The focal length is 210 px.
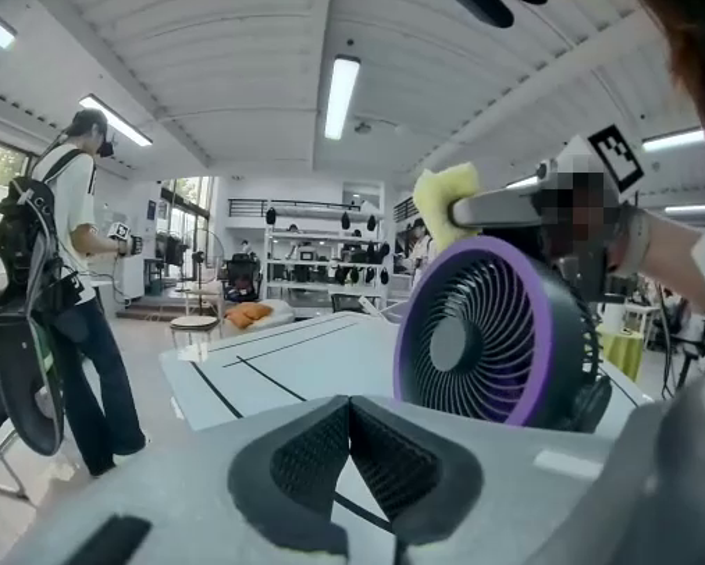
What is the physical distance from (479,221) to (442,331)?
9.4 cm

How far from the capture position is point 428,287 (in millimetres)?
182

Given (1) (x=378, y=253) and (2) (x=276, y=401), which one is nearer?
(2) (x=276, y=401)

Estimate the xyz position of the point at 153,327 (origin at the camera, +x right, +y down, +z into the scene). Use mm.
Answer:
(-2994, 650, 2399)

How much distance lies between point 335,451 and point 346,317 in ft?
2.024

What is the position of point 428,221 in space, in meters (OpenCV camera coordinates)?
(0.071, -0.056, 0.186)

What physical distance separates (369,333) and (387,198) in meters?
3.861

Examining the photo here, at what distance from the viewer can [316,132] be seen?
8.455ft

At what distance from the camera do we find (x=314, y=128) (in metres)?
2.372

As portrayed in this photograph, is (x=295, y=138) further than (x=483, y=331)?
Yes

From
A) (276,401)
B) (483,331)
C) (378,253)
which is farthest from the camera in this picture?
(378,253)

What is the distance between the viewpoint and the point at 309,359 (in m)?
0.370

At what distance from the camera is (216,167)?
10.469 ft

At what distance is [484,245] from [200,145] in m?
4.183

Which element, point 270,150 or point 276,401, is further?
point 270,150

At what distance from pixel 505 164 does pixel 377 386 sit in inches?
169.09

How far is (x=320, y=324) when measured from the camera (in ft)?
1.986

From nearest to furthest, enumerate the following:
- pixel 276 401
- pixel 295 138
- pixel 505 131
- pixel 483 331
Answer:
pixel 483 331, pixel 276 401, pixel 505 131, pixel 295 138

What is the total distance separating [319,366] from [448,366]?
0.869 feet

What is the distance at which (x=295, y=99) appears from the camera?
1.942 meters

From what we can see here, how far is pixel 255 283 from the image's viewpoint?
3473mm

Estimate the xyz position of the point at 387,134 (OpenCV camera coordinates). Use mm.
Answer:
(506, -2150, 2691)

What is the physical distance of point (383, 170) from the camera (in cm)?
384.9
